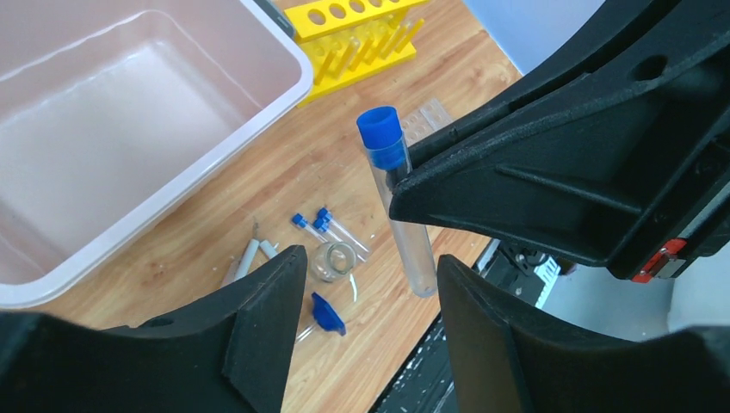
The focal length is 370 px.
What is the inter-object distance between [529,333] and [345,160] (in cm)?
44.5

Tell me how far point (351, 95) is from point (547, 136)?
452 mm

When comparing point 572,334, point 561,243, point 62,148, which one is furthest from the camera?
point 62,148

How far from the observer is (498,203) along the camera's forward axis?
0.126 m

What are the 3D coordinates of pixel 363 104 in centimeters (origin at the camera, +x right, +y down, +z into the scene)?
(-1.1, -15.3, 53.8)

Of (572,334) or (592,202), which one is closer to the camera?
(572,334)

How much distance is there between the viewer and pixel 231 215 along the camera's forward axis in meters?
0.418

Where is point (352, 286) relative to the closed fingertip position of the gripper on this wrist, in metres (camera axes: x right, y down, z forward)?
(-0.023, 0.074, 0.308)

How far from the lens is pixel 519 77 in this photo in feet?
2.356

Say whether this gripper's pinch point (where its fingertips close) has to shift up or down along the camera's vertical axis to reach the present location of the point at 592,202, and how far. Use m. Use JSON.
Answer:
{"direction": "up", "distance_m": 0.021}

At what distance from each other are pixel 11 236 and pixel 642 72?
442mm

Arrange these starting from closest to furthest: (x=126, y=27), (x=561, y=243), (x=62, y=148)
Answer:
1. (x=561, y=243)
2. (x=62, y=148)
3. (x=126, y=27)

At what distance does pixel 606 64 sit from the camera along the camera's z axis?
0.353 feet

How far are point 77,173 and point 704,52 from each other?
461 millimetres

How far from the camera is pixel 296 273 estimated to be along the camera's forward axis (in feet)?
0.429

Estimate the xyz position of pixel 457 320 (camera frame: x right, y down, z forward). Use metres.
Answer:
(0.025, 0.032, 0.108)

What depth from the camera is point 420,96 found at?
590mm

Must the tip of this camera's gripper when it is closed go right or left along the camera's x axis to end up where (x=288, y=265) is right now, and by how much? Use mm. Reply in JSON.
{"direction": "left", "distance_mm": 26}

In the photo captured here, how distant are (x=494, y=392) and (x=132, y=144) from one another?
1.423 feet

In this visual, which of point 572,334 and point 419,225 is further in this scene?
point 419,225

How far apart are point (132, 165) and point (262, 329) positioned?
1.233 feet

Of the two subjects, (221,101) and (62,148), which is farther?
(221,101)

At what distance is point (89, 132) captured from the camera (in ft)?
1.234

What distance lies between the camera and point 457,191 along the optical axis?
12.1 centimetres

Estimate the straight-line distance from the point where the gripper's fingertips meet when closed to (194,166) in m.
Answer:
0.188

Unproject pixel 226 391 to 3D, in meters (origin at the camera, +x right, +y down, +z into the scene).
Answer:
(-0.028, 0.035, 0.071)

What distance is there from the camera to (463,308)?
0.102 meters
